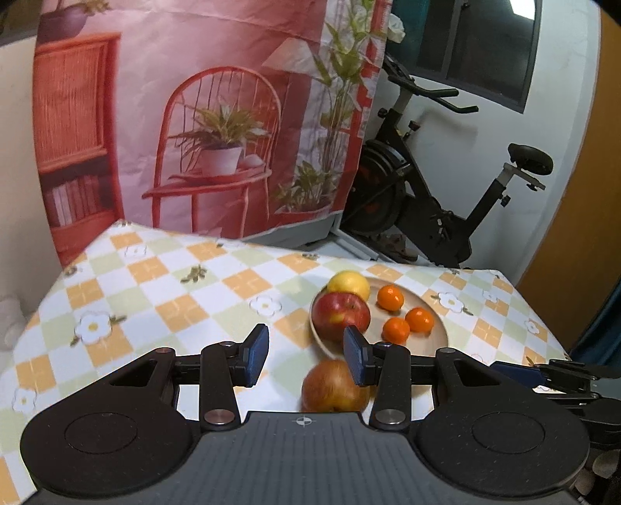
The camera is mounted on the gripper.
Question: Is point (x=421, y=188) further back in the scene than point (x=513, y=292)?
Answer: Yes.

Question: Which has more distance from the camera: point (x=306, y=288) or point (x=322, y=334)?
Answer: Point (x=306, y=288).

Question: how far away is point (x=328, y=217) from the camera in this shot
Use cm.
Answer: Approx. 139.7 cm.

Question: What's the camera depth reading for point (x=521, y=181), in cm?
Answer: Approx. 106.0 cm.

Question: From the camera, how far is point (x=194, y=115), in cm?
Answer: Approx. 65.7 cm.

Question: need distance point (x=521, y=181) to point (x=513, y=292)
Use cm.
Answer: Approx. 90.2 cm.

